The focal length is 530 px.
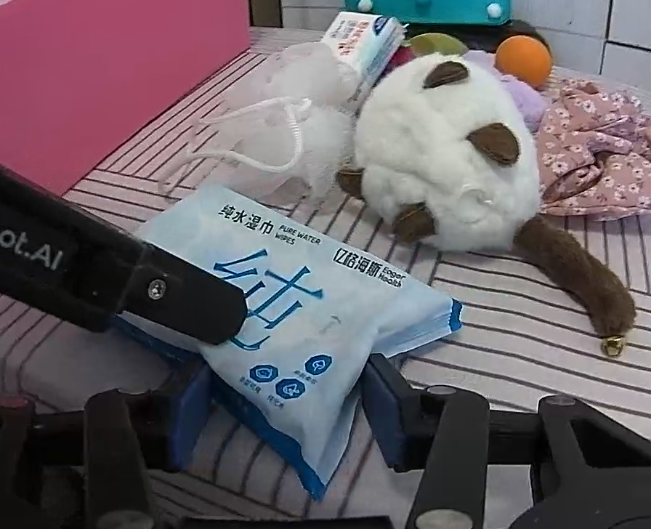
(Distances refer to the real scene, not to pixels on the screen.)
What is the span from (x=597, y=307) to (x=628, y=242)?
6.2 cm

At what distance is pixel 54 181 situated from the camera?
0.841 ft

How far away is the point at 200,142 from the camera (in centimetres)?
30.6

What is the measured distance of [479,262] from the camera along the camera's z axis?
8.76 inches

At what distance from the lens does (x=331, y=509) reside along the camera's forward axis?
0.14 meters

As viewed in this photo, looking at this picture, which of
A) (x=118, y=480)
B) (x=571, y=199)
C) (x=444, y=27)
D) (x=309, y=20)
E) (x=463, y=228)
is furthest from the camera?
(x=309, y=20)

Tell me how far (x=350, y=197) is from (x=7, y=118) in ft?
0.55

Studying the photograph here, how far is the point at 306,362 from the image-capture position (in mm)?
143

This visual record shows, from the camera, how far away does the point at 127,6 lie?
27.1 cm

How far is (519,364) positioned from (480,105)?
0.10 meters

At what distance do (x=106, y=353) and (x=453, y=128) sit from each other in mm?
152

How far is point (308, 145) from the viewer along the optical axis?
0.24m

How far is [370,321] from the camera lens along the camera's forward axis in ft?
0.49

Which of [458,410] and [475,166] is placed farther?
[475,166]

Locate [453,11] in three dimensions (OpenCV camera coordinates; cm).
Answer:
(22.6, -43.0, 84.6)

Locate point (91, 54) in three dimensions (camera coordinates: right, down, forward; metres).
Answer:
(-0.124, -0.112, 0.256)

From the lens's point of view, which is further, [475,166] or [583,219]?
[583,219]

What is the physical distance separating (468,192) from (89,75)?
0.671 feet

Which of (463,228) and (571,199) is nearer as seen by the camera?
(463,228)

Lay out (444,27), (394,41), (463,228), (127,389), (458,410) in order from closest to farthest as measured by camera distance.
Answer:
1. (458,410)
2. (127,389)
3. (463,228)
4. (394,41)
5. (444,27)

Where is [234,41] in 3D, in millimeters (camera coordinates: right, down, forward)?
(-70, -177, 402)

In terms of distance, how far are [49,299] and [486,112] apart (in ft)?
0.54

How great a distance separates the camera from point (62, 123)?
25.1 cm
